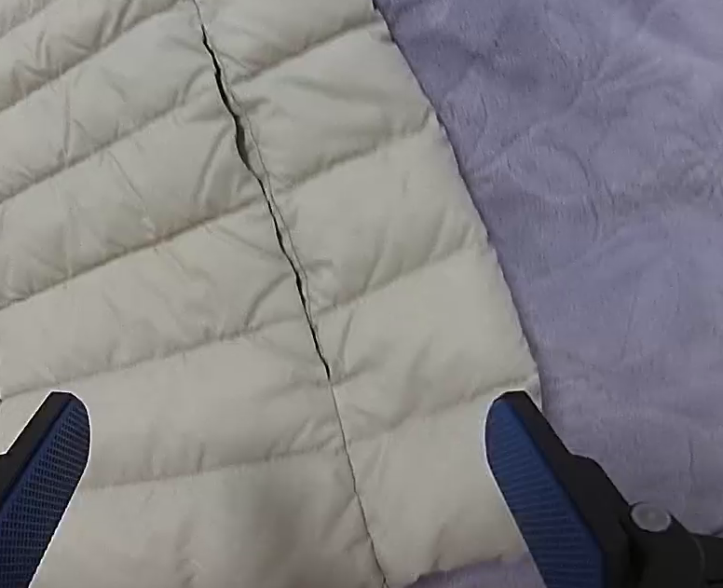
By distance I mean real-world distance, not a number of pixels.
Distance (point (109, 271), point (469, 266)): 12 cm
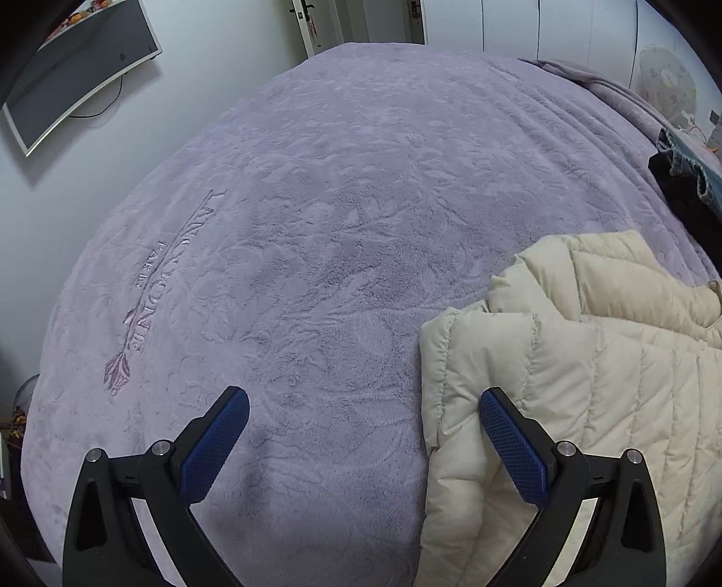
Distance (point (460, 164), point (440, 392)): 23 cm
